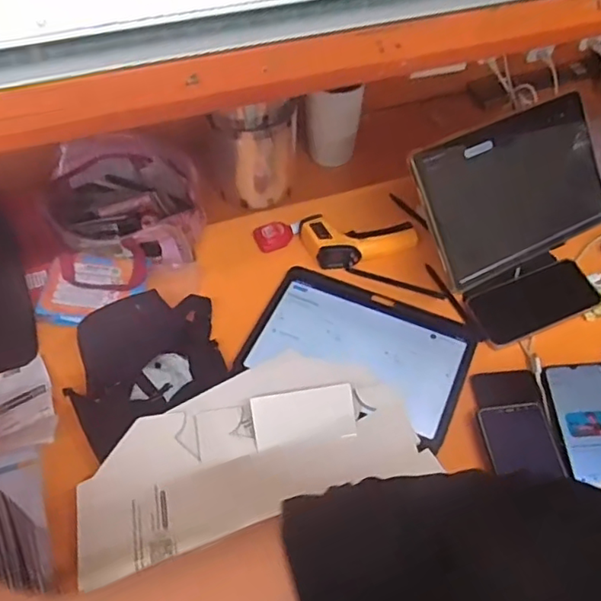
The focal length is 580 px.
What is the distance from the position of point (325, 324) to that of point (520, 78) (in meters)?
0.51

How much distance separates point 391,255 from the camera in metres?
0.77

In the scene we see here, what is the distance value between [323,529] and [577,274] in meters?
0.49

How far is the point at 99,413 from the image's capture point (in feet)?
2.02

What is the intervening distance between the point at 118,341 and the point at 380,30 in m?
0.43

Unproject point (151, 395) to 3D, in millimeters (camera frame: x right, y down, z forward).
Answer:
(-170, 112, 655)

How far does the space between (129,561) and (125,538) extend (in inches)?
0.92

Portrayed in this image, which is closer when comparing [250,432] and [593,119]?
[250,432]

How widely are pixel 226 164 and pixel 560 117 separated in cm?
44.9

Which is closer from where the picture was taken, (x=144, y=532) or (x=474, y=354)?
(x=144, y=532)

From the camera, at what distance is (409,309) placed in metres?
0.74

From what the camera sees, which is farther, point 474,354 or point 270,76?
point 474,354

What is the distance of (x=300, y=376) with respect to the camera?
0.65 m

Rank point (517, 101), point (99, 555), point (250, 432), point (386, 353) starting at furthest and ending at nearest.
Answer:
point (517, 101), point (386, 353), point (250, 432), point (99, 555)

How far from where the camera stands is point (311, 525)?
0.48m

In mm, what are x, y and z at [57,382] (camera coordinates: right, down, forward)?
(-273, 96, 651)

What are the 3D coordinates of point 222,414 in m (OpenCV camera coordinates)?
(-0.085, 0.126, 0.615)

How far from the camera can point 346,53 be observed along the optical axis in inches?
15.43

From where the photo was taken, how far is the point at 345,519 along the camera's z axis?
1.562 feet

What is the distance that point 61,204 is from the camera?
0.75 metres

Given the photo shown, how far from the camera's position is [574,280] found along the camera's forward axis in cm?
74.8

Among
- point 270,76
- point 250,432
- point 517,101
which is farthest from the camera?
point 517,101

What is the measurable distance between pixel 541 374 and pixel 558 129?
30.6 cm
